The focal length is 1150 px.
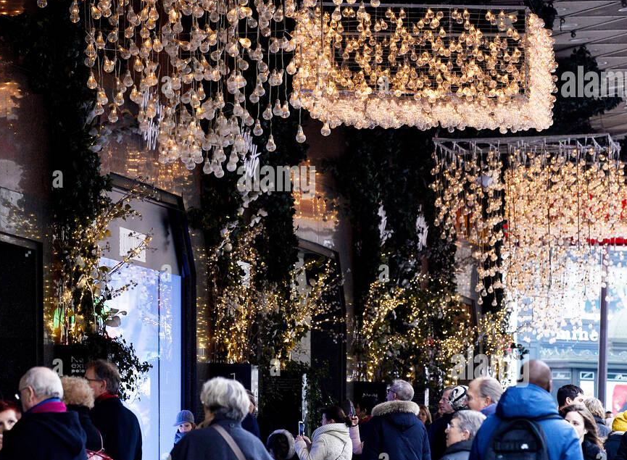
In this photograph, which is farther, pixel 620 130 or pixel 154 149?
pixel 620 130

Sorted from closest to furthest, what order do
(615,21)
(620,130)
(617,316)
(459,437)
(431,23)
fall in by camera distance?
(459,437) < (431,23) < (615,21) < (620,130) < (617,316)

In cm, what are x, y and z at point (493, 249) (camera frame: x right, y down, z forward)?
(313, 34, 2017)

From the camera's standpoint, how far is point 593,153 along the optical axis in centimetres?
1721

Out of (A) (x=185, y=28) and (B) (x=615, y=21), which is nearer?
(A) (x=185, y=28)

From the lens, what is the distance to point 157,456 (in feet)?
35.4

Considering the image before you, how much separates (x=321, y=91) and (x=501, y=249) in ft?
37.0

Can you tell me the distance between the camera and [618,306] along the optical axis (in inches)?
1309

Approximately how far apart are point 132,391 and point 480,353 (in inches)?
414

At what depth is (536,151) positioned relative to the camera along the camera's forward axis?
17824mm

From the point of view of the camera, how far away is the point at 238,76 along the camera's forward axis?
23.1 feet

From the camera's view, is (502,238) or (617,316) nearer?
(502,238)

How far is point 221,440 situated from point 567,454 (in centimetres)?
142

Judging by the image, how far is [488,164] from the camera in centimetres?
1782

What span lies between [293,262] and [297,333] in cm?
103

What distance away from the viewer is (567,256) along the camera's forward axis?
2101 centimetres

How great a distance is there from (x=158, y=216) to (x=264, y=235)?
1855mm

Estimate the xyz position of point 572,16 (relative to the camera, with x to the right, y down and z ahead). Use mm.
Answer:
(2999, -2480, 13400)

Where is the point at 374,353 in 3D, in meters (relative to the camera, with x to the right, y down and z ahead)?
(0.79, 1.60, 14.97)

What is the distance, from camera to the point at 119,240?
993 cm

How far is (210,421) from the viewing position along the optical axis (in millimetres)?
4395

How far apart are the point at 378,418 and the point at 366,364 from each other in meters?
8.22

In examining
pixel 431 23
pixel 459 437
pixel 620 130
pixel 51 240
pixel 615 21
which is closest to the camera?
pixel 459 437
